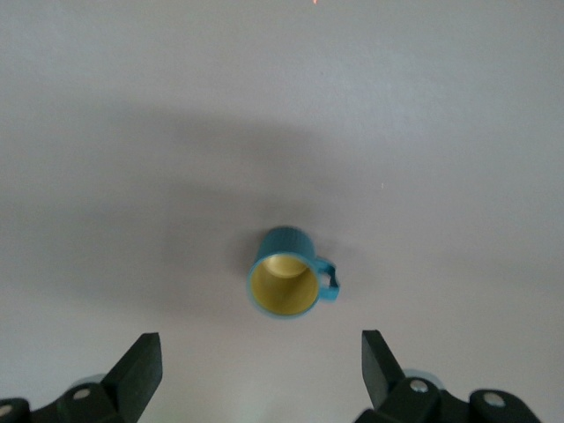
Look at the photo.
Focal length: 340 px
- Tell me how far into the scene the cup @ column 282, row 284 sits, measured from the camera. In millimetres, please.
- ~453 mm
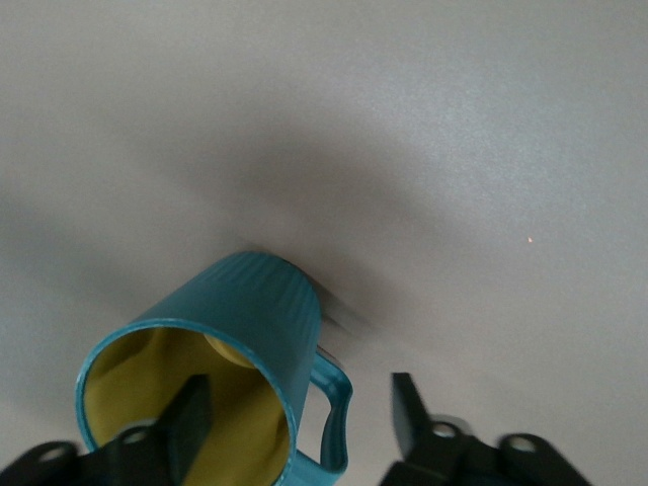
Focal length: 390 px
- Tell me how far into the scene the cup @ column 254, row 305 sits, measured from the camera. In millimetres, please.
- ~154 mm
